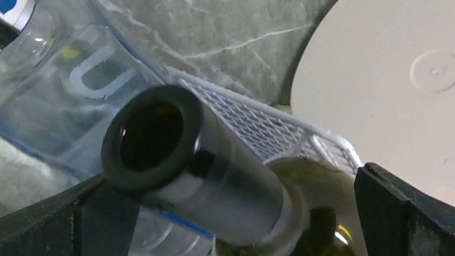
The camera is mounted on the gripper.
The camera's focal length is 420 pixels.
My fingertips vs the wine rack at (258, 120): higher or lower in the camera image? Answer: Lower.
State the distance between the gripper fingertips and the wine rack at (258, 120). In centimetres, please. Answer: Around 6.9 centimetres.
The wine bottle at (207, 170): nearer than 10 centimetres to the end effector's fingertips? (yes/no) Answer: Yes.
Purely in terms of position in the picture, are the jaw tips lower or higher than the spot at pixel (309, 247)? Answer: Higher.
